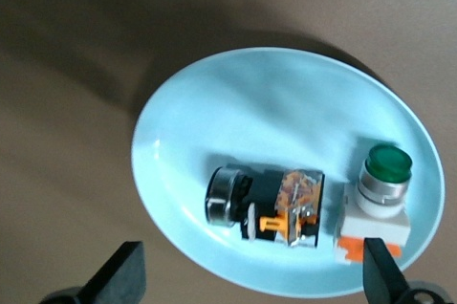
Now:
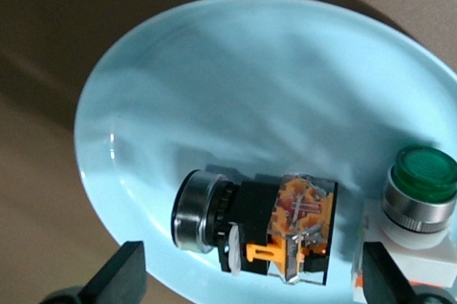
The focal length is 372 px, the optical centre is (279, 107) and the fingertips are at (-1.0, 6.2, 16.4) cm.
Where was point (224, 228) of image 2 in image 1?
[243, 206]
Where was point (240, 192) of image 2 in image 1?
[253, 182]
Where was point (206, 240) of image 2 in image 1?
[231, 217]
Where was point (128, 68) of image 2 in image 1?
[174, 95]
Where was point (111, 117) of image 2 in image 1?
[158, 129]
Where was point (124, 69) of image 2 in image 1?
[172, 95]
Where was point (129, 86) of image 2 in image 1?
[173, 108]
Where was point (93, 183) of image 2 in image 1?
[141, 177]
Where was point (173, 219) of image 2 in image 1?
[206, 202]
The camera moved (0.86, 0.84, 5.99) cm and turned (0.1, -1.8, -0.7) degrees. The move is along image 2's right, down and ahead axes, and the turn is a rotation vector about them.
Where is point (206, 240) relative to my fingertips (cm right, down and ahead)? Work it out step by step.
Match in image 1: (231, 217)
Lens distortion: small
Without the rotation = (231, 217) rotated by (-0.1, 1.8, 0.7) degrees = (241, 217)
Shift in x = 241 - 206 = 35 px
Pixels from centre = 241 - 279 = -38 px
Depth = (focal length * move right - pixels from centre * move ahead) / shift = (372 * 0.86 - (-38) * 5.99) / 35 = (319.92 - (-227.62)) / 35 = 547.54 / 35 = 15.6 cm
Right of the camera = (x - centre x) * depth / focal length = (206 - 279) * 15.6 / 372 = -3.1 cm
Down from the camera = (y - centre y) * depth / focal length = (240 - 107) * 15.6 / 372 = 5.6 cm
From the fingertips = (right, down, depth) - fingertips = (-3.1, 5.6, 15.6) - (-1.0, 6.2, 16.4) = (-2.1, -0.6, -0.8) cm
Is that point where the fingertips would close? maybe
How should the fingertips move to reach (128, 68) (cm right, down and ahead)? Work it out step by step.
Match in image 1: (174, 95)
Lens distortion: small
Without the rotation = (174, 95) rotated by (-0.1, 1.8, 0.7) degrees = (187, 95)
Shift in x = 187 - 128 = 59 px
Pixels from centre = 187 - 279 = -92 px
Depth = (focal length * move right - pixels from centre * move ahead) / shift = (372 * 0.86 - (-92) * 5.99) / 59 = (319.92 - (-551.08)) / 59 = 871 / 59 = 14.8 cm
Right of the camera = (x - centre x) * depth / focal length = (128 - 279) * 14.8 / 372 = -6.0 cm
Down from the camera = (y - centre y) * depth / focal length = (68 - 107) * 14.8 / 372 = -1.6 cm
From the fingertips = (right, down, depth) - fingertips = (-6.0, -1.6, 14.8) - (-1.0, 6.2, 16.4) = (-5.0, -7.8, -1.6) cm
Is that point where the fingertips would close? no
